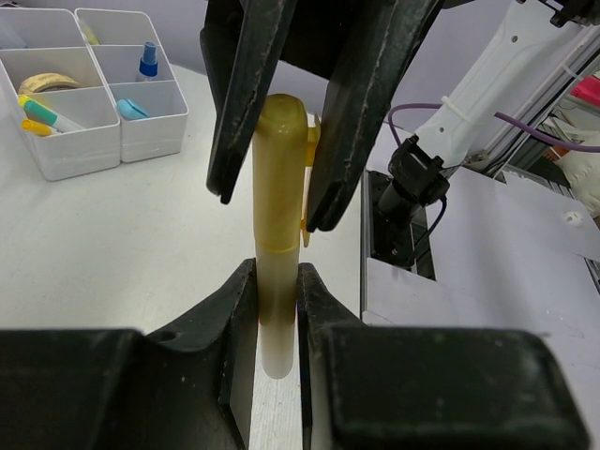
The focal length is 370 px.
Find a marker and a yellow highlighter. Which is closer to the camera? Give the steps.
Marker: pixel (63, 124), depth ≈ 42.0 cm
Yellow highlighter: pixel (279, 142), depth ≈ 9.1 cm
Compare the depths: 9.1 < 42.0
Closer: yellow highlighter
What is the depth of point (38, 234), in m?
0.402
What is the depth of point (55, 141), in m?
0.409
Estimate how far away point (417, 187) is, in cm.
51.4
